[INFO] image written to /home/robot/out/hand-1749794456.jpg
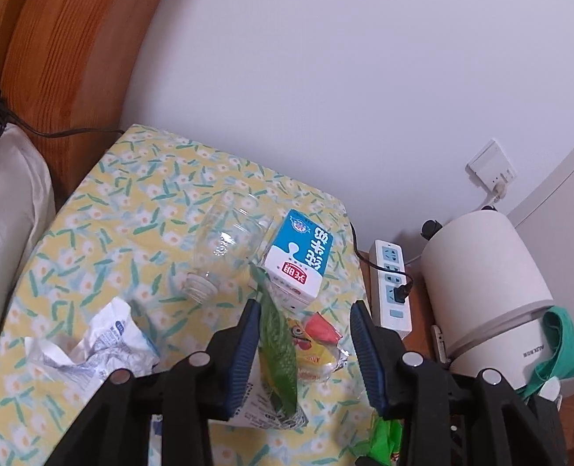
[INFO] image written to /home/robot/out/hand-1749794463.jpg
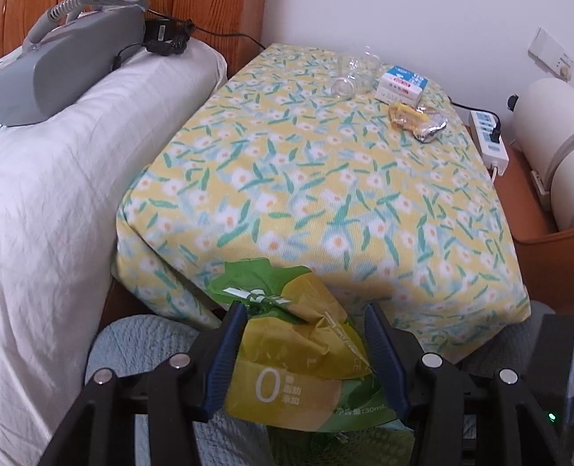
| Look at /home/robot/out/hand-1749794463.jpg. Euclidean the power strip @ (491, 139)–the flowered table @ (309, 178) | 41.8 cm |
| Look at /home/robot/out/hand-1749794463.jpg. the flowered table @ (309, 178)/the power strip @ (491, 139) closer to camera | The flowered table |
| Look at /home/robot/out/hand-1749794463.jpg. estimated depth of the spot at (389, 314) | 23.4 cm |
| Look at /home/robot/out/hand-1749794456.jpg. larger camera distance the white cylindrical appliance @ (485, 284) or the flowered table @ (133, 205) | The white cylindrical appliance |
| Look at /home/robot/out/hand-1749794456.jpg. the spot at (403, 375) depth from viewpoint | 6.7 cm |
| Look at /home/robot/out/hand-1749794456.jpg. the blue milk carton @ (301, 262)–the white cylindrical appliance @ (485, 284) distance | 30.6 cm |
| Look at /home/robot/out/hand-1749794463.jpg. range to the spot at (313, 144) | 27.1 cm |
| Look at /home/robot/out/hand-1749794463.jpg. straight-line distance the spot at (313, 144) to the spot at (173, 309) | 22.6 cm |
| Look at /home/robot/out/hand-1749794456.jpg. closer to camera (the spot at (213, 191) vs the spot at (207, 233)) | The spot at (207, 233) |
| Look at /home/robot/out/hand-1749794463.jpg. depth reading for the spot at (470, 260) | 20.4 cm |
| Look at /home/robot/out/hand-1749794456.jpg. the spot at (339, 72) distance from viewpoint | 35.3 cm |
